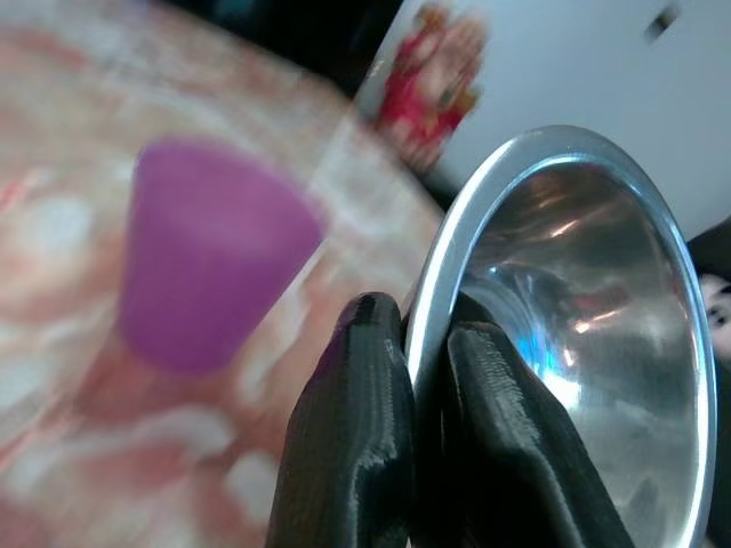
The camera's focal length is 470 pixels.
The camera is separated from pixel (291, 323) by 265 millimetres.
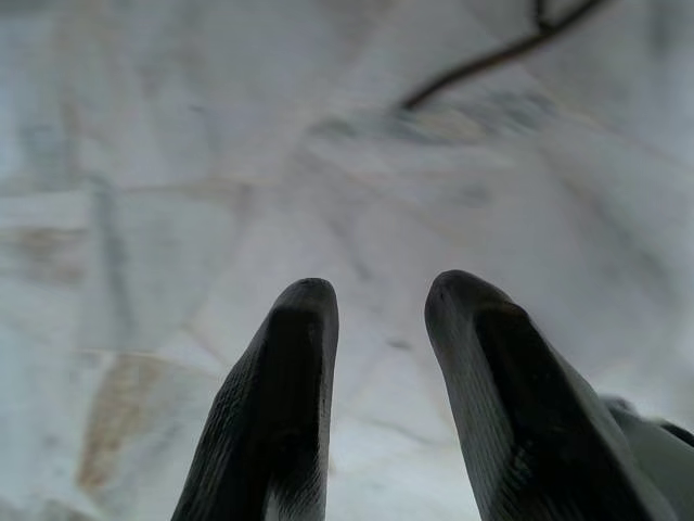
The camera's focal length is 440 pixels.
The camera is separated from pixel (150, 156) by 836 millimetres.
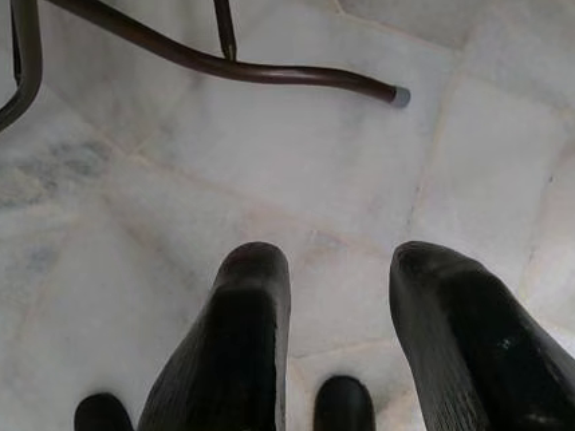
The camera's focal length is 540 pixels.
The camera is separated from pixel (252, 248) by 99 millimetres.
